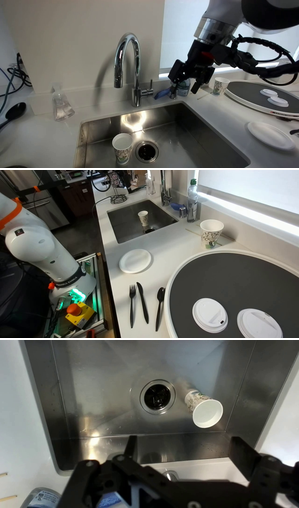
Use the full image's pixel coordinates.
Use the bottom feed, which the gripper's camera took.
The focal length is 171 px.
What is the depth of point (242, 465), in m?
0.138
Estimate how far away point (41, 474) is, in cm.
40.0
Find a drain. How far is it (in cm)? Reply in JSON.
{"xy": [158, 397], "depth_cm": 56.4}
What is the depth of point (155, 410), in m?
0.576
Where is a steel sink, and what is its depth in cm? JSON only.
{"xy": [105, 386], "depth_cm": 50.3}
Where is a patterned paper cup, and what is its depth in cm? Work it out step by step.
Position in the image: (198, 401)
Endpoints: (194, 423), (208, 396)
Apparent size = sqrt((208 - 194)^2 + (423 - 396)^2) = 30 px
Physical size ≈ 8.2 cm
Depth = focal length * physical size / apparent size = 171 * 8.2 / 30 = 46.7 cm
